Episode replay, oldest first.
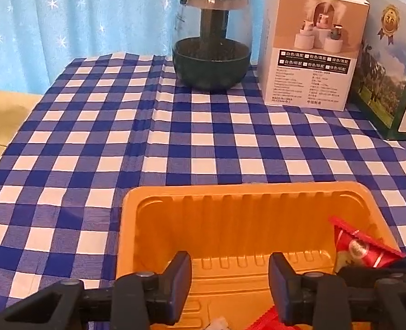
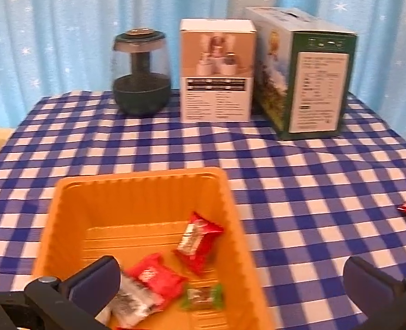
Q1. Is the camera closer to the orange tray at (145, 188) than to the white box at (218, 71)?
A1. Yep.

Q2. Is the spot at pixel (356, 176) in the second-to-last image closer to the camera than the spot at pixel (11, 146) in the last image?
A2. Yep.

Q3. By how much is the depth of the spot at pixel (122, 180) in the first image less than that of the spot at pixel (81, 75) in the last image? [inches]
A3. 25

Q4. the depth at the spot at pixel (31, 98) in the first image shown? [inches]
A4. 35

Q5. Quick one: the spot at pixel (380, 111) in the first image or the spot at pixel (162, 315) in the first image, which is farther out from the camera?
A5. spot at pixel (380, 111) in the first image

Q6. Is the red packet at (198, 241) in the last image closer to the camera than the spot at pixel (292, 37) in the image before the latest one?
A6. Yep.

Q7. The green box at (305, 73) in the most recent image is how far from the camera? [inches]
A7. 21

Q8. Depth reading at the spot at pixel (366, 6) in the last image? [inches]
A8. 28

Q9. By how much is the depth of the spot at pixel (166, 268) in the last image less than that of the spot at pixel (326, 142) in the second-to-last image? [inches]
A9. 4

